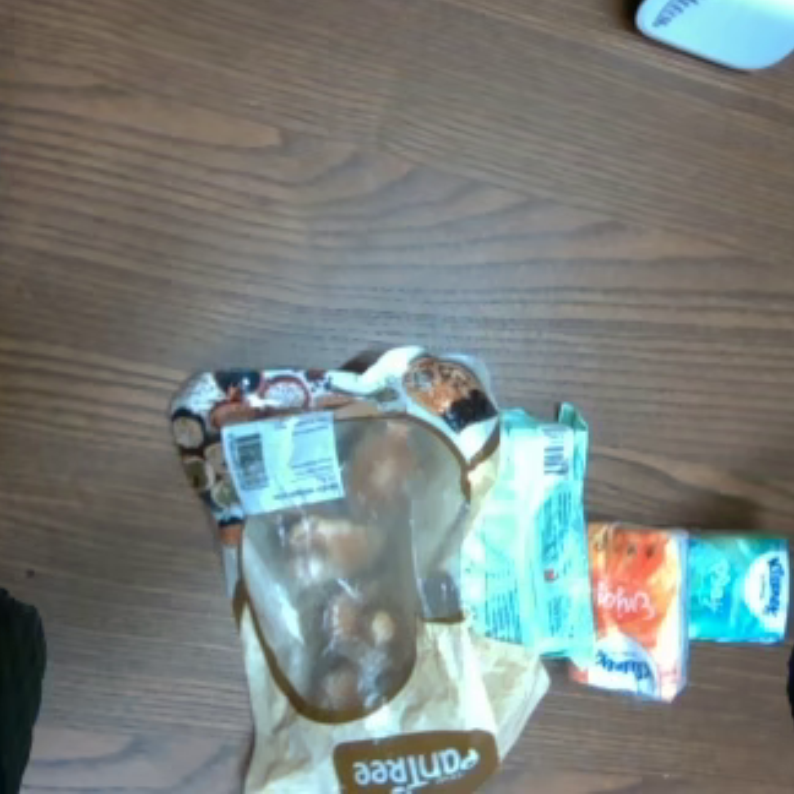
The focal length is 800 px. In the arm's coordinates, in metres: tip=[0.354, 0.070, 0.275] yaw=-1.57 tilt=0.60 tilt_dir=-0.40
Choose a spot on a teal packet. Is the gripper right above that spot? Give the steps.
Teal packet: pixel (736, 596)
Where the gripper would land: (251, 486)
Gap right in the picture ≈ 0.242 m
Gap up in the picture ≈ -0.057 m
Picture right, in the arm's axes = (cos(yaw), sin(yaw)) = (cos(-1.57), sin(-1.57)) = (0.001, -1.000)
Picture up, in the arm's axes = (-sin(yaw), cos(yaw)) = (1.000, 0.001)
Move = gap right × picture right + gap up × picture up = 0.242 × (0.001, -1.000) + (-0.057) × (1.000, 0.001) = (-0.057, -0.242) m
New position = tip + move = (0.354, 0.070) + (-0.057, -0.242) = (0.297, -0.172) m
Distance to move = √((-0.057)² + (-0.242)²) = 0.249 m
Lined up (within 0.02 m)? 0.249 ≥ 0.02, so no
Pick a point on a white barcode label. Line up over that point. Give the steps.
White barcode label: pixel (285, 466)
Where the gripper would land: (251, 486)
Gap right in the picture ≈ 0.013 m
Gap up in the picture ≈ 0.009 m
Picture right, in the arm's axes = (cos(yaw), sin(yaw)) = (cos(-1.57), sin(-1.57)) = (0.001, -1.000)
Picture up, in the arm's axes = (-sin(yaw), cos(yaw)) = (1.000, 0.001)
Move = gap right × picture right + gap up × picture up = 0.013 × (0.001, -1.000) + 0.009 × (1.000, 0.001) = (0.009, -0.013) m
New position = tip + move = (0.354, 0.070) + (0.009, -0.013) = (0.363, 0.057) m
Distance to move = √(0.009² + (-0.013)²) = 0.016 m
Lined up before moving (within 0.02 m)? 0.016 < 0.02, so yes
